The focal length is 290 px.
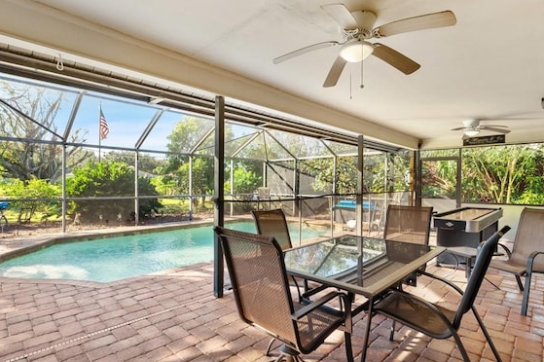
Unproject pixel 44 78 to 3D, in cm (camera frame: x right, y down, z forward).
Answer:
(-290, -131, 357)

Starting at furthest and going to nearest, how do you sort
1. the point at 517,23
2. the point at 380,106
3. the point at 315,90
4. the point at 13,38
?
1. the point at 380,106
2. the point at 315,90
3. the point at 517,23
4. the point at 13,38

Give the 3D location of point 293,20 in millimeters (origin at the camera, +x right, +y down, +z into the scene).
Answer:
(167, -1281, 2327)

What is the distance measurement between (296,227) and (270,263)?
160 inches

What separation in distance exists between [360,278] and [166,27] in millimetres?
2544

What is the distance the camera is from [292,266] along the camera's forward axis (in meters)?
2.38

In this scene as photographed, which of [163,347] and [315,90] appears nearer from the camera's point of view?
[163,347]

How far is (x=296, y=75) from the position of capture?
11.7 feet

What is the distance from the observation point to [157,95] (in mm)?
3838

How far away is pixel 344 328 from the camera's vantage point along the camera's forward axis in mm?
1789

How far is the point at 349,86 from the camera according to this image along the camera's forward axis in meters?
4.00

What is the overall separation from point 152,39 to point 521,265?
4.92 m

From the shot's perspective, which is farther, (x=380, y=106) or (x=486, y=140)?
(x=486, y=140)

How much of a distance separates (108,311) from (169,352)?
111cm

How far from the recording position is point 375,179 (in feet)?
34.7

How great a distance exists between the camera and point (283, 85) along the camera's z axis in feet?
13.0

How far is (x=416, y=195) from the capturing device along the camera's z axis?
9200mm

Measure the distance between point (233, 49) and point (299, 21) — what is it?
2.56ft

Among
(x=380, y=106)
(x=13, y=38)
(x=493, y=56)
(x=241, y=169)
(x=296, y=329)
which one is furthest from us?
(x=241, y=169)

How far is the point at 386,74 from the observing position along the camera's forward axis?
3.54 meters

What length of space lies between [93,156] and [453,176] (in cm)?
1056

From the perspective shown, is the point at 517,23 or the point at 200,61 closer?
the point at 517,23

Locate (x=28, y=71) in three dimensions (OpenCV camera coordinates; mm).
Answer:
(-2876, -1292, 3306)
